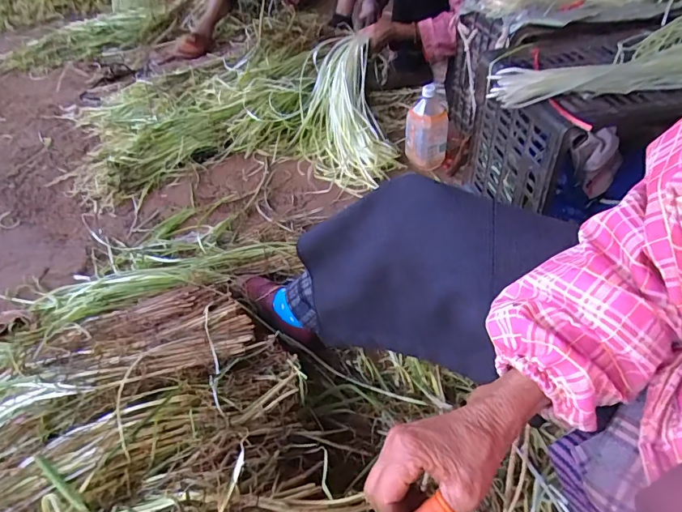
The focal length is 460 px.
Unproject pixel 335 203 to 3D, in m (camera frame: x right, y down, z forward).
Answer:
(-0.012, -0.119, 1.044)

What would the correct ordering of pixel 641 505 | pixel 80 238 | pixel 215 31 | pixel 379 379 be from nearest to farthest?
pixel 641 505, pixel 379 379, pixel 80 238, pixel 215 31

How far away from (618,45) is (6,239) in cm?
126.8

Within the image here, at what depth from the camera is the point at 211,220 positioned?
1.017 metres

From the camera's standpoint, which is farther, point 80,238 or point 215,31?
point 215,31

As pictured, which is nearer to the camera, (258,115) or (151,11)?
(258,115)

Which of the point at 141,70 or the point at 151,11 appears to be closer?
the point at 141,70

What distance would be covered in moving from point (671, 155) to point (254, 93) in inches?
43.31

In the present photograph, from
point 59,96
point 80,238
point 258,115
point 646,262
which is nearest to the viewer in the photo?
point 646,262

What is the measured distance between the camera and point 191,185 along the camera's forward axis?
1116 millimetres

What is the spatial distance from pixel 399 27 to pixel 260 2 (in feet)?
2.356

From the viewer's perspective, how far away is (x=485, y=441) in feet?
0.981

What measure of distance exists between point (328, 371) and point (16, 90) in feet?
4.377

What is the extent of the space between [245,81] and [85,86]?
21.51 inches

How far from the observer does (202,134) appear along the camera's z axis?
1161 millimetres

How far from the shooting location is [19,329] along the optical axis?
76.5 cm

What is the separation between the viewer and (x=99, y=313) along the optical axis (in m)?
0.755

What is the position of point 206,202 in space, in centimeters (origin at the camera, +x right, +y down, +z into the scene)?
(-31.2, -12.5, 106.5)

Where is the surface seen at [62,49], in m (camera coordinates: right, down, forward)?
(-0.920, -0.682, 1.512)

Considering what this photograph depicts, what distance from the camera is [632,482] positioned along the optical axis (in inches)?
12.03

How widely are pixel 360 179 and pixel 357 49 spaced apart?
0.383 metres

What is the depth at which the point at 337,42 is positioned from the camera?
1.229 metres

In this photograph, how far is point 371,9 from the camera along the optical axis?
133.1cm
